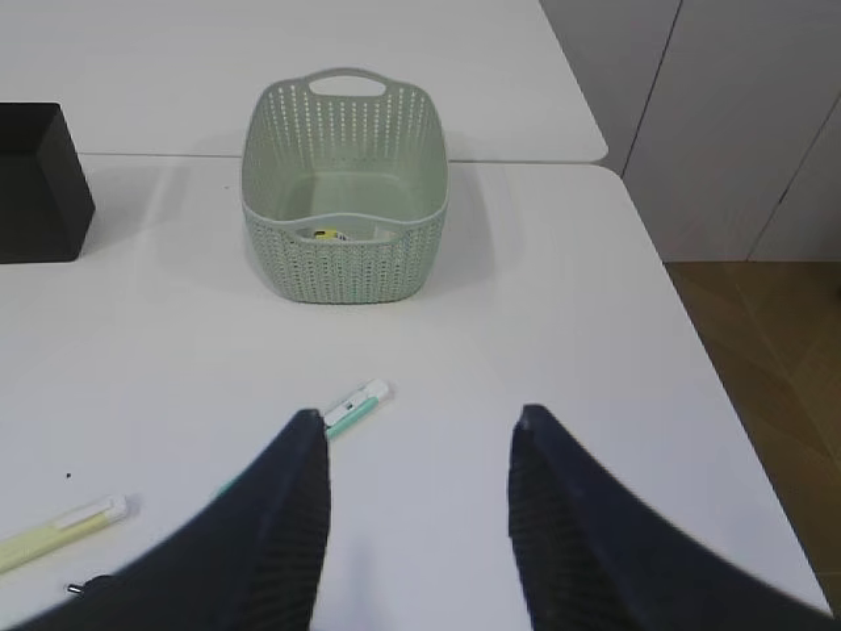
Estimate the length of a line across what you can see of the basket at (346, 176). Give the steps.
Real span ≈ 15.7 cm
Edges: (242, 186), (447, 186)
Apparent span = 447 - 242 = 205 px
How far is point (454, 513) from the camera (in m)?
0.389
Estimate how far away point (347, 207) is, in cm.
59.8
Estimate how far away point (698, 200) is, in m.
1.505
